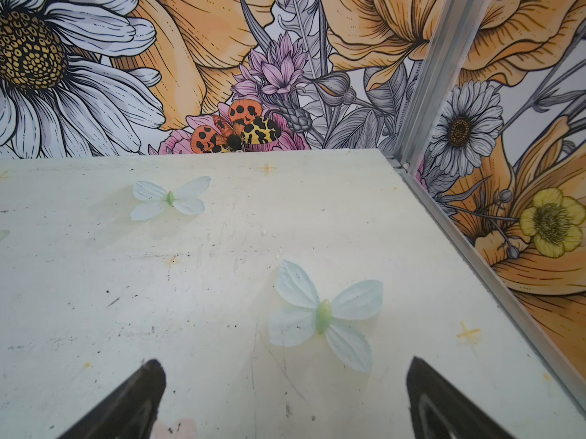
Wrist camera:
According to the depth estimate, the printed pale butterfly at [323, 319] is 21 centimeters from the camera.
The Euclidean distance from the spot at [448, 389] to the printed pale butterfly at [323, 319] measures 14 centimeters.
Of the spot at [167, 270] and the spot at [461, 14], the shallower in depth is the spot at [167, 270].
